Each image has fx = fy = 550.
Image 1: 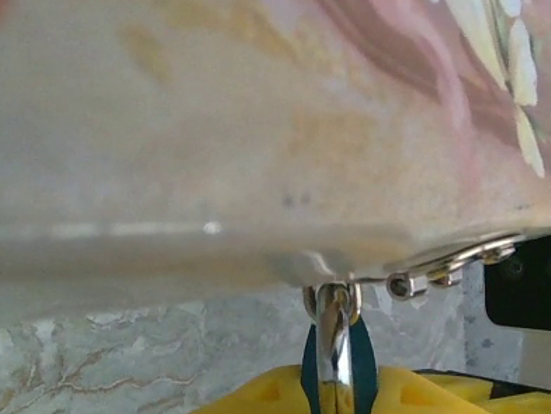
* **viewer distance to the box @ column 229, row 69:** 5.0cm
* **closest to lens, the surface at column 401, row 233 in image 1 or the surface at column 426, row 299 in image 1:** The surface at column 401, row 233 in image 1
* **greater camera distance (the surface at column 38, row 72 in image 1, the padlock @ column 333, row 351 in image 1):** The padlock @ column 333, row 351 in image 1
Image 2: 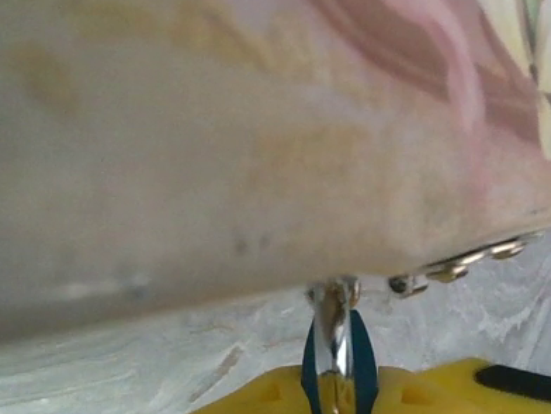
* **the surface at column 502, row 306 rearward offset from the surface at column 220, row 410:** 30.6cm
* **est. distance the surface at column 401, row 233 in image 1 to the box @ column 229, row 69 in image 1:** 2.8cm
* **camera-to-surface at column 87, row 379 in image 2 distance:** 15.5cm
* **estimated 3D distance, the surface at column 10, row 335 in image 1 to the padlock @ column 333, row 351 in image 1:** 10.5cm
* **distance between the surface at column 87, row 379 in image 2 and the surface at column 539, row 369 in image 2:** 44.5cm
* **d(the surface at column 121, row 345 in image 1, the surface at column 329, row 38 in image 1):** 14.6cm
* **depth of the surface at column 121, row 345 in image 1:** 18.0cm
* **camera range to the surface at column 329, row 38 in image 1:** 5.9cm
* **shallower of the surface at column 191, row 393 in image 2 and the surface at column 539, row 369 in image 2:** The surface at column 191, row 393 in image 2
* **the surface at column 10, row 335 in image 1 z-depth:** 14.8cm
